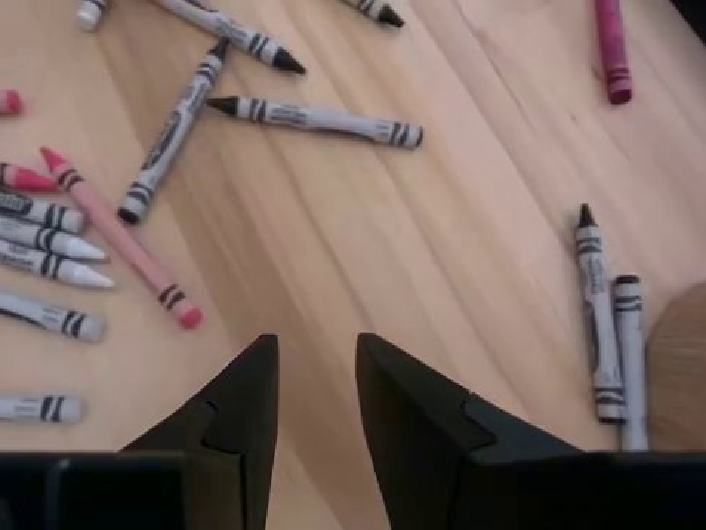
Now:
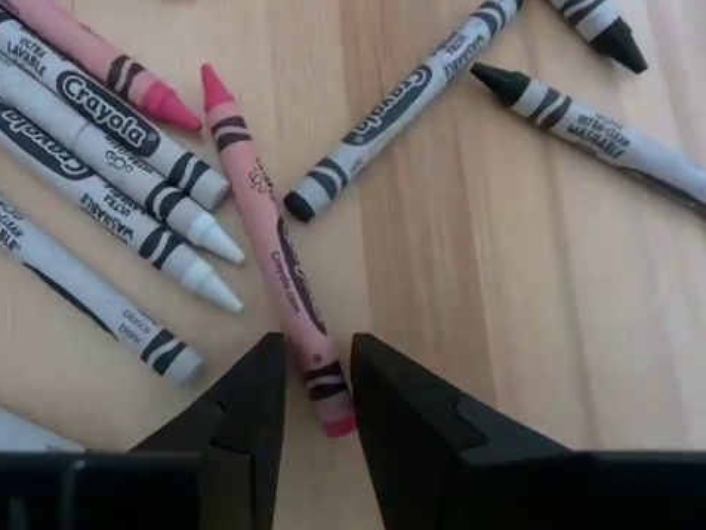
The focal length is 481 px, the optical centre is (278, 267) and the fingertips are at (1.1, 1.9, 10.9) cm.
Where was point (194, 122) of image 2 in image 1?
[50, 183]
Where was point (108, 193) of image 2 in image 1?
[10, 245]
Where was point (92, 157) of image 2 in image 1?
out of view
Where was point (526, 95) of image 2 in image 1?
[240, 107]
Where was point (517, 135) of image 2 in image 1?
[246, 131]
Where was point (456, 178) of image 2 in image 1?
[219, 168]
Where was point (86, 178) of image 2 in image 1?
out of view
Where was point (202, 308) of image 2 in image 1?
[90, 292]
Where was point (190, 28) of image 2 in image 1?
[30, 131]
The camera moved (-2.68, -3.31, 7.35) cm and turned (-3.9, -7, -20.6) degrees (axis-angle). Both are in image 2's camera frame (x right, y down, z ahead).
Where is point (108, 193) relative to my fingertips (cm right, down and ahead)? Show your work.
In image 1: (10, 245)
Lens distortion: small
Corrected for the turn = (10, 245) rotated by (3.9, 7, 20.6) degrees = (108, 136)
Disparity in y = 136 - 193 = -57 px
Pixels from centre = 136 - 267 = -131 px
Depth = (focal length × move down - pixels from centre × move ahead) / disparity = (481 × (-3.31) - (-131) × 7.35) / (-57) = (-1592.11 - (-962.85)) / (-57) = -629.26 / (-57) = 11.0 cm
Right of the camera = (x - centre x) × depth / focal length = (108 - 278) × 11.0 / 481 = -3.9 cm
Down from the camera = (y - centre y) × depth / focal length = (193 - 267) × 11.0 / 481 = -1.7 cm
Offset = (right, down, depth) - fingertips = (-3.9, -1.7, 11.0) - (1.1, 1.9, 10.9) = (-5.0, -3.6, 0.1) cm
Between the fingers? no
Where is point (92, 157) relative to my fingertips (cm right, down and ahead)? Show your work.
In image 1: out of view, so can't triangulate
Estimated depth ≈ 10.8 cm
Right of the camera = (x - centre x) × depth / focal length = (92 - 278) × 10.8 / 481 = -4.2 cm
Down from the camera = (y - centre y) × depth / focal length = (157 - 267) × 10.8 / 481 = -2.5 cm
Offset = (right, down, depth) - fingertips = (-4.2, -2.5, 10.8) - (1.1, 1.9, 10.9) = (-5.3, -4.4, -0.1) cm
Between the fingers? no
